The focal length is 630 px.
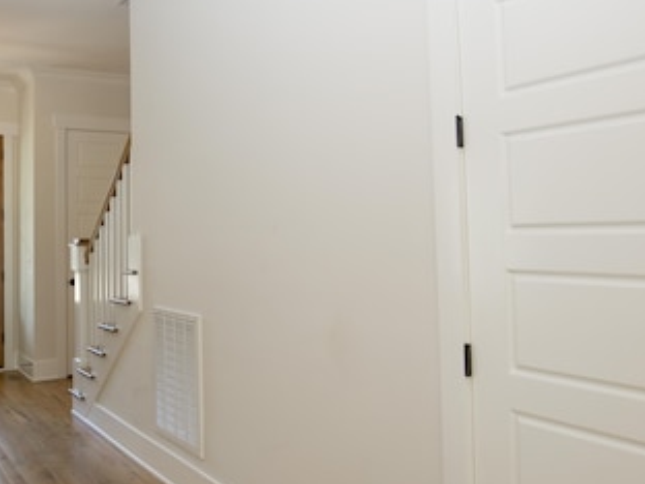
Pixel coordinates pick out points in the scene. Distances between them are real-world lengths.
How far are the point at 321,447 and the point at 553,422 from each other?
3.15 ft

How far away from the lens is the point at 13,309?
6.14 meters

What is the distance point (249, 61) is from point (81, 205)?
3.82 meters

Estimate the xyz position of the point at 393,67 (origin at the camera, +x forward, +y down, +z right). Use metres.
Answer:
(2.07, -0.56, 0.21)

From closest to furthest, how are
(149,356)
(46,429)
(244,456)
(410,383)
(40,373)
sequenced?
(410,383) → (244,456) → (149,356) → (46,429) → (40,373)

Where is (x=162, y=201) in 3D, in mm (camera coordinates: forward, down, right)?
(3451, -228, -920)

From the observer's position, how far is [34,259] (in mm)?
5653

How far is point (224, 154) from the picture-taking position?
2938mm

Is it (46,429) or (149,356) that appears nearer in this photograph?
(149,356)

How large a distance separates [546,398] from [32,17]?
444 centimetres

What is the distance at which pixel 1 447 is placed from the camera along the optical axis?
3.79m

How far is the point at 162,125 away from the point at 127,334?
132 cm

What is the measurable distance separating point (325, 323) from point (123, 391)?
2104 mm

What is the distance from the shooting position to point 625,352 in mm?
1574

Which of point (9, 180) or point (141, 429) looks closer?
point (141, 429)

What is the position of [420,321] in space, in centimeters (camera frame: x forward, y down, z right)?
(200, 24, 28)

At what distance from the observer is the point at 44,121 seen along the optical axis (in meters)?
5.78

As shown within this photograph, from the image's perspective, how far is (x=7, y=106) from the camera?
614cm

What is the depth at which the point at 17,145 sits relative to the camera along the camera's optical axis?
6.18 metres

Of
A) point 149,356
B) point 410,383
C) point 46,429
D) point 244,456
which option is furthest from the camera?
point 46,429

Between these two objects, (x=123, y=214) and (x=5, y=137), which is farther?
(x=5, y=137)

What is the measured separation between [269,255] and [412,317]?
81 centimetres

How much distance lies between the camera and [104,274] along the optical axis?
4214 millimetres
